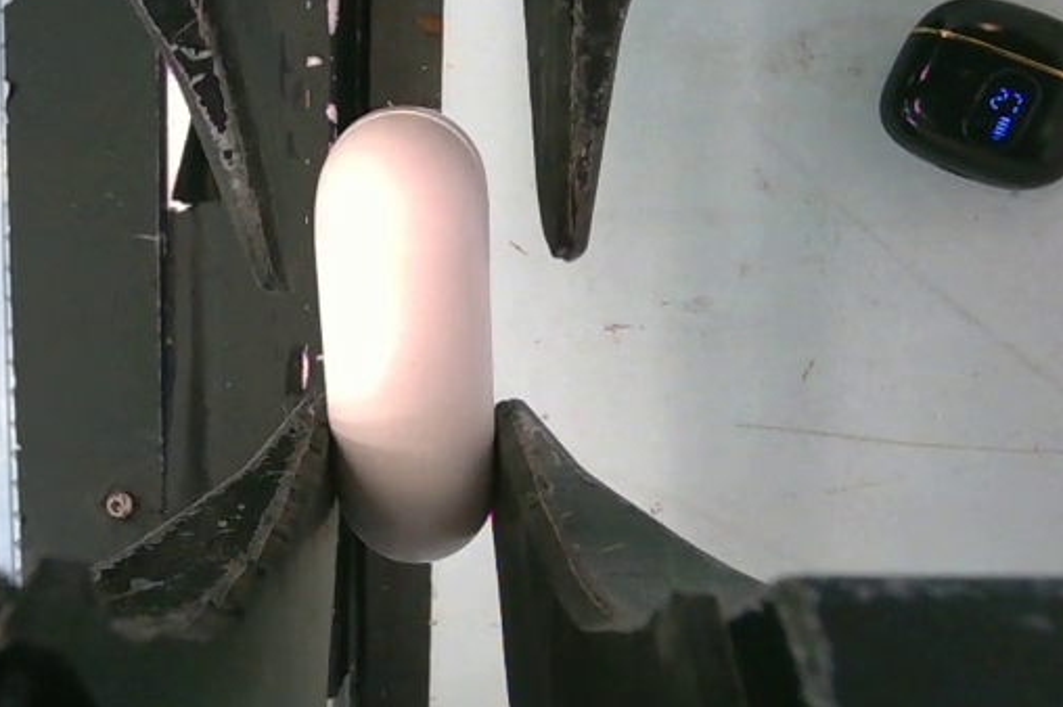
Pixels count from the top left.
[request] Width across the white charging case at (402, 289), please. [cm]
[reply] 2.2 cm
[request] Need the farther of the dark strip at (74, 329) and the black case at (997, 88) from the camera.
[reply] The dark strip
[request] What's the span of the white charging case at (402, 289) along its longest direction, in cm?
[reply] 6.3 cm
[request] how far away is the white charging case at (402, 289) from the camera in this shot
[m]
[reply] 0.117 m
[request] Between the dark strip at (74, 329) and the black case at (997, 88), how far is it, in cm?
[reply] 29.1 cm
